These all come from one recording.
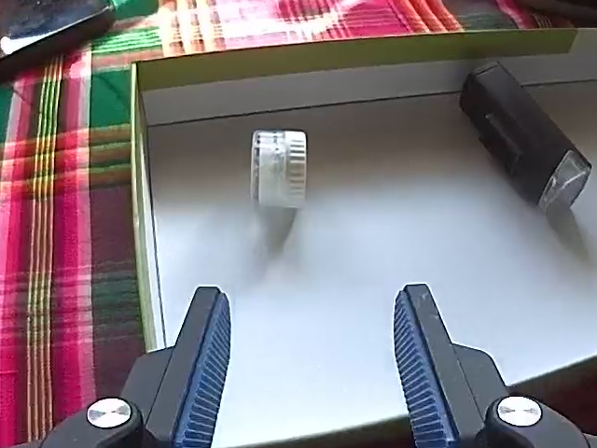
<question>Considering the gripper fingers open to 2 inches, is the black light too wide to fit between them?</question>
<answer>Nope</answer>
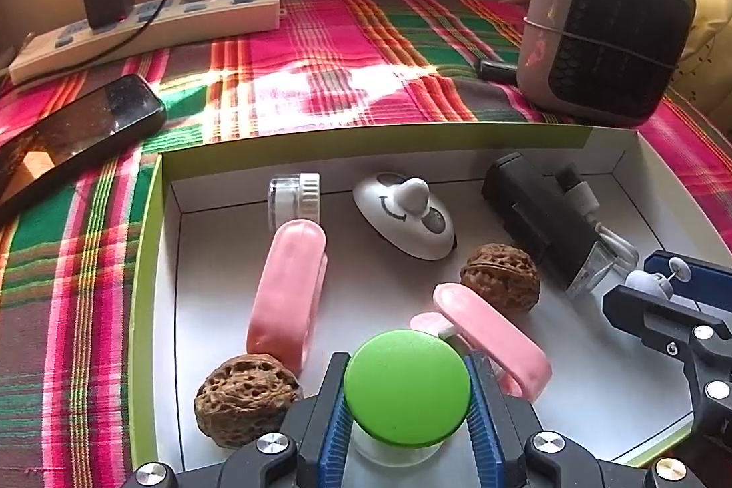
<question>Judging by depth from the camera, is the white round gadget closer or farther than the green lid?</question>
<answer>Farther</answer>
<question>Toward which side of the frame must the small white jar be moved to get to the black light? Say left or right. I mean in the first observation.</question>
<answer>Right</answer>
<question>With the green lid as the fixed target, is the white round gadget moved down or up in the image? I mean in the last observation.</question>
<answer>Down</answer>
